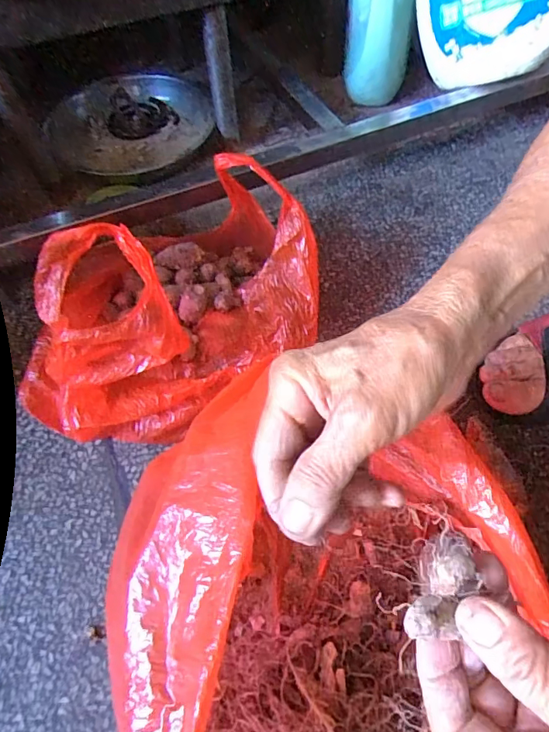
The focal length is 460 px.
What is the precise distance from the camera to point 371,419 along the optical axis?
18.1cm

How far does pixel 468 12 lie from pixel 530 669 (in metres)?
0.60

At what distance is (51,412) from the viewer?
1.193 ft

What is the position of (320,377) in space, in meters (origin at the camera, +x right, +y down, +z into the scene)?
(0.021, 0.005, 0.205)

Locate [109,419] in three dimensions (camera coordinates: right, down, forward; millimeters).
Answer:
(-120, 39, 332)

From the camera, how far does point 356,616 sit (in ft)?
0.97

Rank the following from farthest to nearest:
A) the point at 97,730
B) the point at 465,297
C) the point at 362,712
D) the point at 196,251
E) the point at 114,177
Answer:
1. the point at 114,177
2. the point at 196,251
3. the point at 97,730
4. the point at 362,712
5. the point at 465,297

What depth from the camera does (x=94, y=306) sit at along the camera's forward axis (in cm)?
38.9

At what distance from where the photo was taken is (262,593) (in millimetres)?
320

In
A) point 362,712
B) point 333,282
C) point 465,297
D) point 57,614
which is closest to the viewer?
point 465,297

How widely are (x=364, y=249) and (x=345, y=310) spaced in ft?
0.28

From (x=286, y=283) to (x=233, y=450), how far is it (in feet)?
0.56

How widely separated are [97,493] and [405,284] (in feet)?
1.13

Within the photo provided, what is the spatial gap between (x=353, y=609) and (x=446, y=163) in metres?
0.52

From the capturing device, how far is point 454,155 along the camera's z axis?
0.57m

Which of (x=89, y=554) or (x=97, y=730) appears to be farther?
(x=89, y=554)

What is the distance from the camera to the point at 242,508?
225mm

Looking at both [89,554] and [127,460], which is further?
[127,460]

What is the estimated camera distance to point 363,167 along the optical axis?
0.56m

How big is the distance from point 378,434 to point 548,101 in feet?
2.19

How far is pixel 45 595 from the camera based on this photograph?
1.062 feet

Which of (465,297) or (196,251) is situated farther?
(196,251)

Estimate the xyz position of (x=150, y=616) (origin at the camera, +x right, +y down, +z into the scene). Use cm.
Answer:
(-6.1, 12.2, 22.2)
